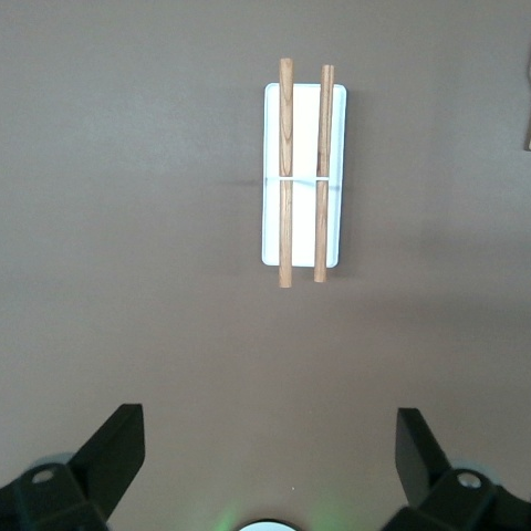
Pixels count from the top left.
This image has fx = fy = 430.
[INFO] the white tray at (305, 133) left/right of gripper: Right
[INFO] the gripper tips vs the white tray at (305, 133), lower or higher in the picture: Lower
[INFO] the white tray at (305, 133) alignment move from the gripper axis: Right by 2 centimetres, up by 20 centimetres
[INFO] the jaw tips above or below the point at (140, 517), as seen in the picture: Above
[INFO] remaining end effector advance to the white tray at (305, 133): 38 centimetres
